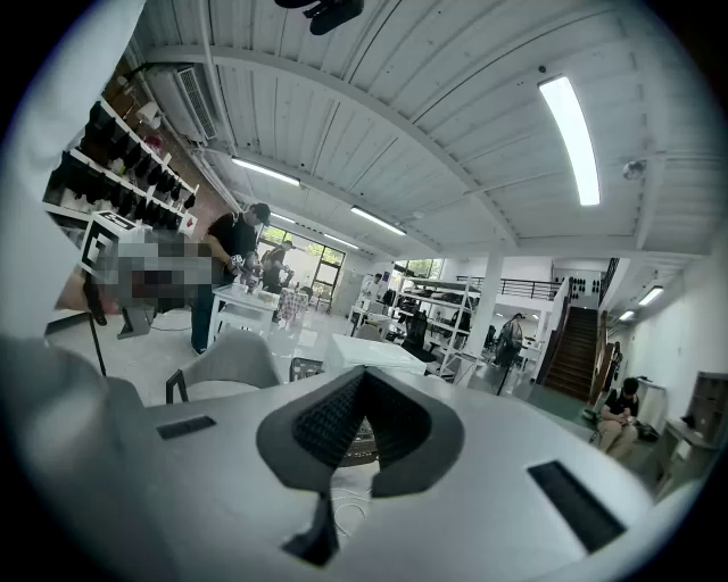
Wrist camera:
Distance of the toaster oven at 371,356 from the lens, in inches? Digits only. 27.4
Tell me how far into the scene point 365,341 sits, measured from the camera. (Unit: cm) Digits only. 88.4
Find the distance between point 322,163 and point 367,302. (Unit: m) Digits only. 3.039
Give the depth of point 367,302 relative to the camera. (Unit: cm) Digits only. 410.5
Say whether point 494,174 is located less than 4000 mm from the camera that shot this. yes
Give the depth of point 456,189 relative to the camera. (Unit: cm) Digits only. 209.8
